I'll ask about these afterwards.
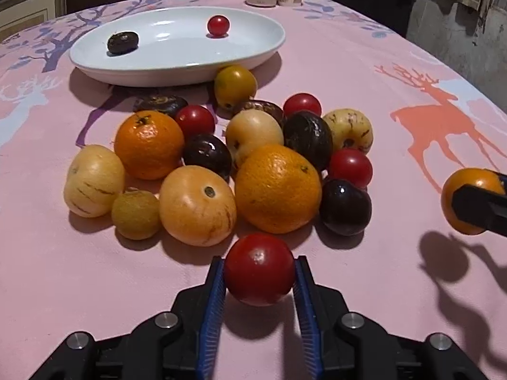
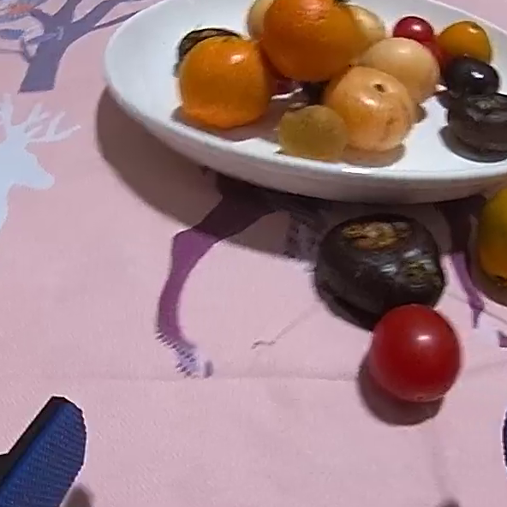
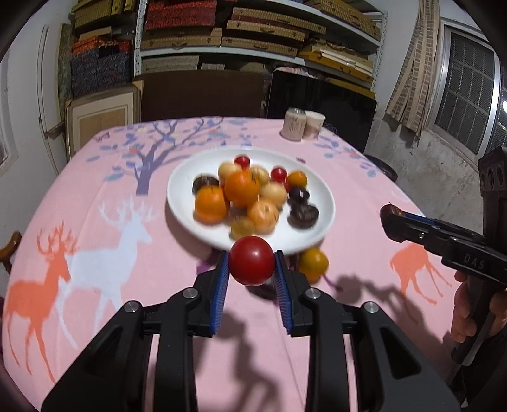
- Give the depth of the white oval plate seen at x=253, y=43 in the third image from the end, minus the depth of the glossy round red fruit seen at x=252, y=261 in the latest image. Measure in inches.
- 9.1 inches
